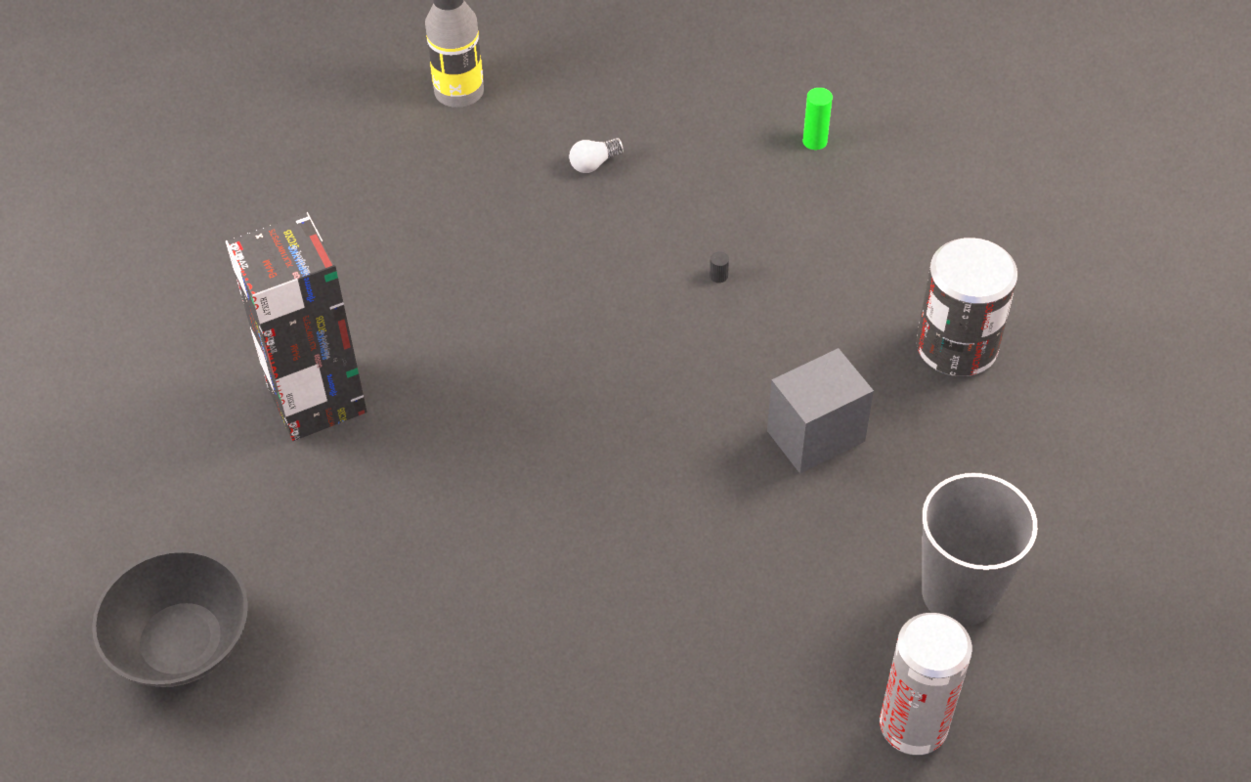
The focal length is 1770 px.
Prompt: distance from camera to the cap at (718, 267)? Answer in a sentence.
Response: Its depth is about 5.4ft.

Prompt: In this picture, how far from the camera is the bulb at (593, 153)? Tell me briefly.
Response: 5.6ft from the camera.

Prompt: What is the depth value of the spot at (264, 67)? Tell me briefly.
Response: About 6.0ft.

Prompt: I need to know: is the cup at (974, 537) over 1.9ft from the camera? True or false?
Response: true

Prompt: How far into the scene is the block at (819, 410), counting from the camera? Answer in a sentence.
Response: It's roughly 4.8ft from the lens.

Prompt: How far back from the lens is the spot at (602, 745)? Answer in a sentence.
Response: The spot at (602, 745) sits about 4.5ft away.

